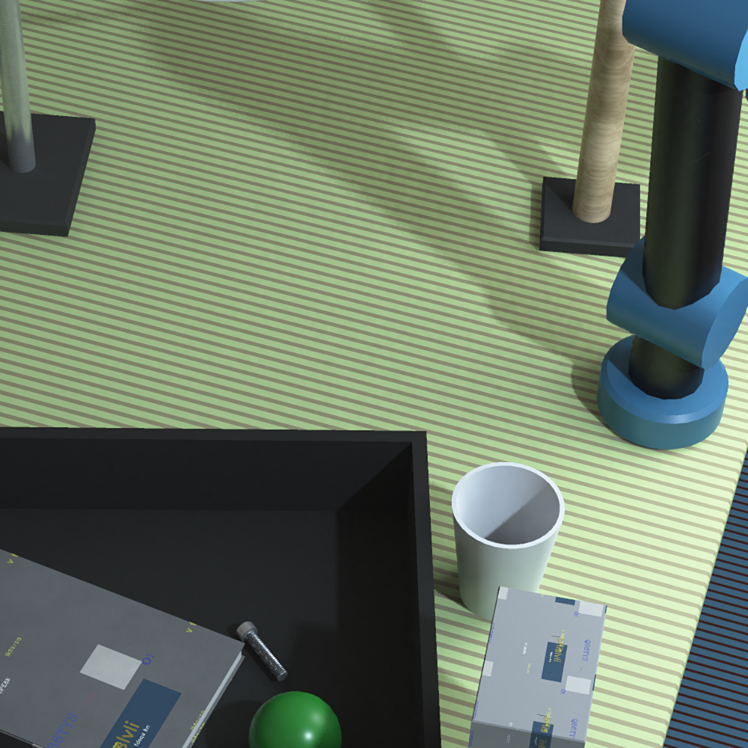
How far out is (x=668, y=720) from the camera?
4.597ft

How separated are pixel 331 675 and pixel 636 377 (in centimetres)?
31.6

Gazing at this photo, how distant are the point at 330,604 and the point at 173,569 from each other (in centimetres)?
10.8

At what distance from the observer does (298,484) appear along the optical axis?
1484mm

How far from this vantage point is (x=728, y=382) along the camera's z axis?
5.129 feet

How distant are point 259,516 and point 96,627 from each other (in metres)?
0.148

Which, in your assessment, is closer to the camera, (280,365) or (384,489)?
(384,489)

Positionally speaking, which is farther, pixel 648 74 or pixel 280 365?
pixel 648 74

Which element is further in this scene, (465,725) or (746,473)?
(746,473)

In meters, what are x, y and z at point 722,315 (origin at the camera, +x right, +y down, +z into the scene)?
(0.234, -0.039, 1.478)

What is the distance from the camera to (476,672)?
4.658 ft

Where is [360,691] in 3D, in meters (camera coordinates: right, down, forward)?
(-0.008, 0.202, 1.403)

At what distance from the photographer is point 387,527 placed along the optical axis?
1497 millimetres

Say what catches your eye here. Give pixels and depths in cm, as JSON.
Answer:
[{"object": "bolt", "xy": [260, 649], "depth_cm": 141.1}]

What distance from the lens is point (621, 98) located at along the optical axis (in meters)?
1.613

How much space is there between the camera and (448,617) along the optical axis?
1.450 meters

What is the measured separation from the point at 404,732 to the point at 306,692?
69 mm

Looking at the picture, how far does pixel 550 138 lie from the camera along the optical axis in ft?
5.873
